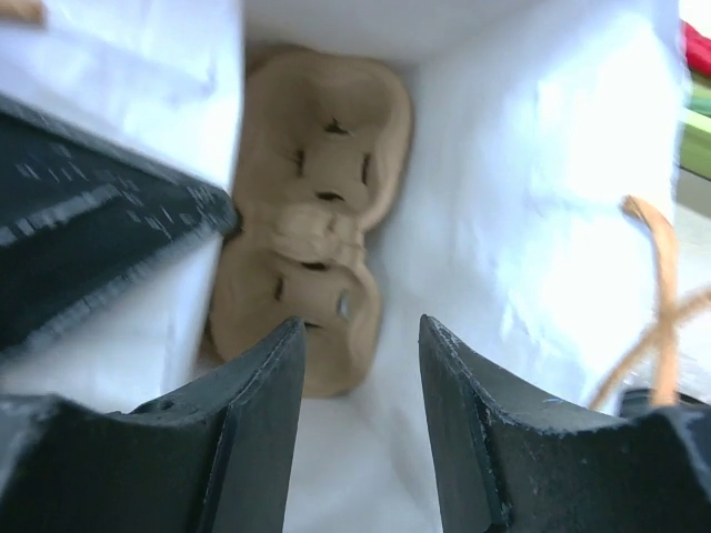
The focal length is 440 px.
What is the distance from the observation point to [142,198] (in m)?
0.117

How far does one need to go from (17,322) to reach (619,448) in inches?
4.60

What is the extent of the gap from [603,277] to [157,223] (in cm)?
14.4

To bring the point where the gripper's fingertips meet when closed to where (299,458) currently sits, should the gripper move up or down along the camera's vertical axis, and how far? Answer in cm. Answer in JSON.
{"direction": "down", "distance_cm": 8.5}

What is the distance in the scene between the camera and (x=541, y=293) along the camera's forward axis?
0.528 feet

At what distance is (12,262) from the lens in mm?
96

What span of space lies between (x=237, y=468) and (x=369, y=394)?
194 mm

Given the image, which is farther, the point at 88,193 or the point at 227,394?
the point at 88,193

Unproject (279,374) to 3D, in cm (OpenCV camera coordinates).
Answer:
(-2.1, 2.5, 10.6)

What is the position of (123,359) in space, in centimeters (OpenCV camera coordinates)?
(-6.6, 2.4, 11.9)

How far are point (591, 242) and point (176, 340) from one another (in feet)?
0.463

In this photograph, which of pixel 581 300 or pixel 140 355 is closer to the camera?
pixel 140 355

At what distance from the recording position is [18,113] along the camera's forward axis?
3.59 inches

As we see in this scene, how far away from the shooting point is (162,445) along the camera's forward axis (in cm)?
4.7

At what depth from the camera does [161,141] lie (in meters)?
0.117

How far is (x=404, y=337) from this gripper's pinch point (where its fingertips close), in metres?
0.091

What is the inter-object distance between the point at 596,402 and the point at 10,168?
17.7cm

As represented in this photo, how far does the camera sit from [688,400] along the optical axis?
277mm

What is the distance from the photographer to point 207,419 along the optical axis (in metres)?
0.063

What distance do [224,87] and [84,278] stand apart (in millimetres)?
68

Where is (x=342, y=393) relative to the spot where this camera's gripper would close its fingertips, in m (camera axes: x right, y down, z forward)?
(-0.012, 0.056, 0.120)

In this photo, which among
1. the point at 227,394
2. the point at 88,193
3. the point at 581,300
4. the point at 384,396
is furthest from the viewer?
the point at 384,396

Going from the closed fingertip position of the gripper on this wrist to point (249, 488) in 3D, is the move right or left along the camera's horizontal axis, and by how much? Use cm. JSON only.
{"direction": "left", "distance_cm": 2.0}

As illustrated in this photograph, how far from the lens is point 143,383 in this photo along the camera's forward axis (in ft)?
0.409

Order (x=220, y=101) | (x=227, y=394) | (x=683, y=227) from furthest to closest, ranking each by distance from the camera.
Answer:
(x=683, y=227) > (x=220, y=101) > (x=227, y=394)

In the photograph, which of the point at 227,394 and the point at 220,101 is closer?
the point at 227,394

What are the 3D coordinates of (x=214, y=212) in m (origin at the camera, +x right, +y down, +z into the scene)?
(-0.046, -0.019, 0.135)
